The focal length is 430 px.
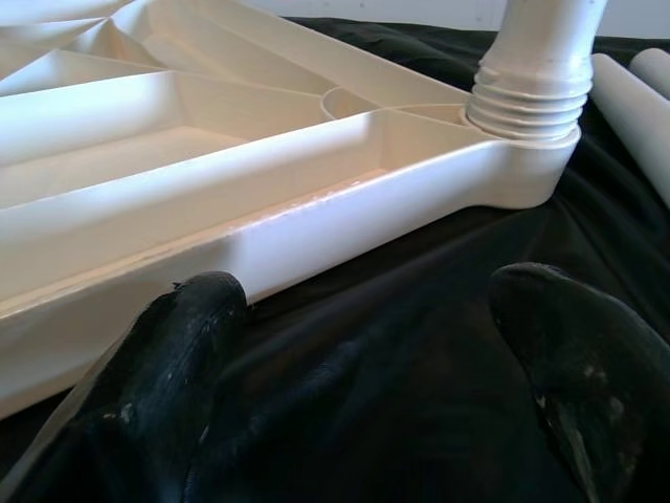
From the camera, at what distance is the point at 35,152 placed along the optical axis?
196 millimetres

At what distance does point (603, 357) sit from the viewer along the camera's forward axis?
6.4 centimetres

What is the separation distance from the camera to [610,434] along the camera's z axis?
0.203ft

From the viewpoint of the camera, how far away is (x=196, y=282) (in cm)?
8.5

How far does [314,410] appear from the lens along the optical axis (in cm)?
10.8

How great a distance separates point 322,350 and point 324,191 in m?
0.07

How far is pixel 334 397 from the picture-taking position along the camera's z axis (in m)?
0.11

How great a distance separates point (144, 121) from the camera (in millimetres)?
212

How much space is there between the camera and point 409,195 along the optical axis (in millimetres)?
143

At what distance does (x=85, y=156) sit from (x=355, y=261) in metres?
0.14

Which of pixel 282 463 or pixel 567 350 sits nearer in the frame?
pixel 567 350

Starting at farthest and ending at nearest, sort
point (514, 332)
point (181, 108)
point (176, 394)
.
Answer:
point (181, 108) → point (514, 332) → point (176, 394)

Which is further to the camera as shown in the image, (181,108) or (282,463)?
(181,108)

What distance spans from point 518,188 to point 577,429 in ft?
0.39

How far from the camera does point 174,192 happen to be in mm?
138

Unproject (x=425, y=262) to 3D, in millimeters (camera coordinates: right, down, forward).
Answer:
(32, 6, 151)

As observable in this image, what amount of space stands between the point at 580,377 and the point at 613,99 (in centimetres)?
21.5

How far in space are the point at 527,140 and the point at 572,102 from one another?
2.0 centimetres

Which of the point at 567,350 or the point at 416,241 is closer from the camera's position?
the point at 567,350

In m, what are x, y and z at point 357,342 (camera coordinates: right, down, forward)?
(0.006, 0.028, 0.123)

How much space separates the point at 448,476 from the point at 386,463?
14 mm

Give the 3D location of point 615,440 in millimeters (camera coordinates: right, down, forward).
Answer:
(40, 28, 61)

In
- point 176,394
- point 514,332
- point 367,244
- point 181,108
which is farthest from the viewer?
point 181,108
